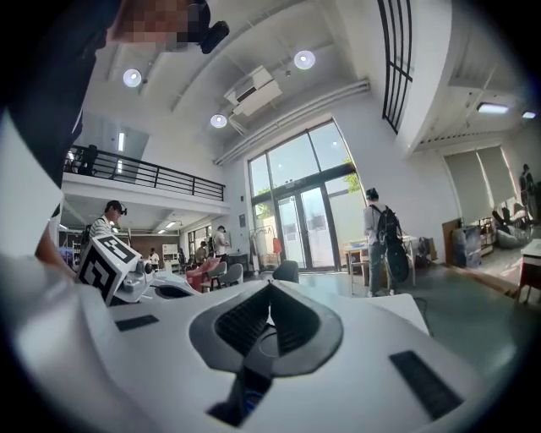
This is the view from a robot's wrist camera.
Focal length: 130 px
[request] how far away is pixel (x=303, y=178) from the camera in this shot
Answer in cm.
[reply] Pixel (x=303, y=178) sits about 370.7 centimeters away.
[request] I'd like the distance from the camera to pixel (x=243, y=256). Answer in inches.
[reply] Roughly 166.8 inches from the viewpoint.
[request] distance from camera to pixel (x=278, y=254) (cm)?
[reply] I'd estimate 395.3 centimeters.
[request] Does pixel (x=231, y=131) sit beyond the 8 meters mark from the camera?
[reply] No.
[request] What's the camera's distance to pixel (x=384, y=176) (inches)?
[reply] Pixel (x=384, y=176) sits about 94.6 inches away.
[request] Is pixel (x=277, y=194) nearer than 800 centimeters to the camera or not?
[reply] Yes.
